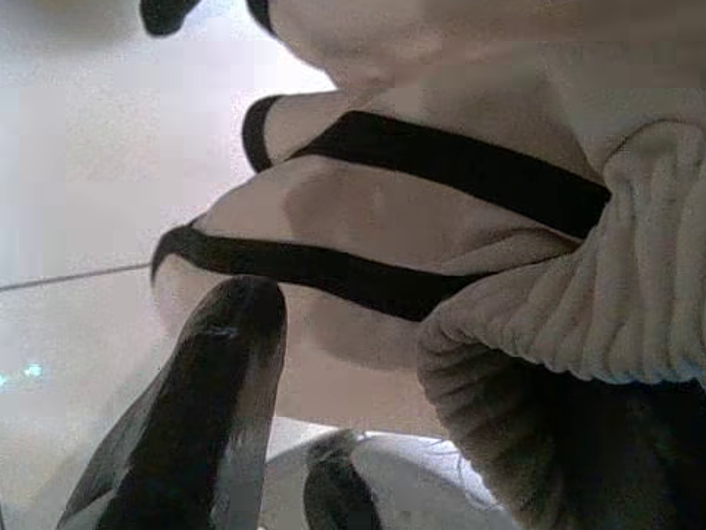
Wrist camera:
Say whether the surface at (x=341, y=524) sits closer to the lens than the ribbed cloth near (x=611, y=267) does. no
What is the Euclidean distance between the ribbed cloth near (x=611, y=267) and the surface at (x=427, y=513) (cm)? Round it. 32 cm
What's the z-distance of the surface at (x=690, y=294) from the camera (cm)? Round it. 6 cm
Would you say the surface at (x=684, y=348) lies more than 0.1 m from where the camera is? no
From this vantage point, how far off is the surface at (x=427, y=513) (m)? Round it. 0.35 m
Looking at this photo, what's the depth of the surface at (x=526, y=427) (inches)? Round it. 3 in
